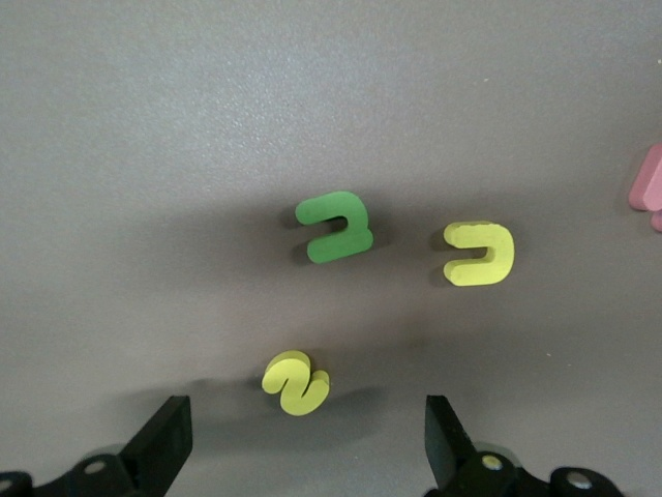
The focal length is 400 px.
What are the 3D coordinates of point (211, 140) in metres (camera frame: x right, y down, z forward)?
(-0.043, -0.039, 0.139)

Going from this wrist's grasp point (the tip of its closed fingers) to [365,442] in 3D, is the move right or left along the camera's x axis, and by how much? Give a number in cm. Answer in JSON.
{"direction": "right", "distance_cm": 2.4}

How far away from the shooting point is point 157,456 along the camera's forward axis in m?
0.12

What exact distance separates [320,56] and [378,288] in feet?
0.28

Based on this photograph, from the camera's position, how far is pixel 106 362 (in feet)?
0.50

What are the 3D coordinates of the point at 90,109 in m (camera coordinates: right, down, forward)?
(-0.083, -0.049, 0.135)

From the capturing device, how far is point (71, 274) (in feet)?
0.48

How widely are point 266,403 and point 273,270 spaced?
5.5 centimetres

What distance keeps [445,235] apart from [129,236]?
4.56 inches

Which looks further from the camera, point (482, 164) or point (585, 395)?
point (585, 395)

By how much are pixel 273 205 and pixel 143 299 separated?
61 millimetres

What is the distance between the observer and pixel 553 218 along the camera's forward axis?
0.503ft

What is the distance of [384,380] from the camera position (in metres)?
0.16

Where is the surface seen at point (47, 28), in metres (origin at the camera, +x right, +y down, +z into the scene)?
(-0.093, -0.073, 0.129)

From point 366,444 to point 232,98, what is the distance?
14.6cm

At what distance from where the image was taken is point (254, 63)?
13.5 cm

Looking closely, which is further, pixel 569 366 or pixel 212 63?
pixel 569 366

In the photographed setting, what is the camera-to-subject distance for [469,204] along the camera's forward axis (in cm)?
15.0

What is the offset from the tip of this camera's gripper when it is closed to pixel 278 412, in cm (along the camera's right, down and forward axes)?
(-1.2, 0.3, -0.2)

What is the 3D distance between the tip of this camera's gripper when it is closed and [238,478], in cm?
4.5

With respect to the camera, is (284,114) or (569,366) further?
(569,366)

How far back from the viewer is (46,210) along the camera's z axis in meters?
0.14

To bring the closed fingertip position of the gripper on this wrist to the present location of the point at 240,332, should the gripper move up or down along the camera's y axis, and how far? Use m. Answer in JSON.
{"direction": "up", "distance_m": 0.031}

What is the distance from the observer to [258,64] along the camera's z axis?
13.5 centimetres

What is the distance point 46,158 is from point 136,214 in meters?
0.04
